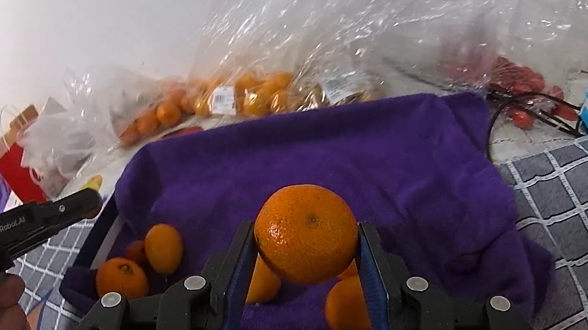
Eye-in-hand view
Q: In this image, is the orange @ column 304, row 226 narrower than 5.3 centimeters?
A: yes
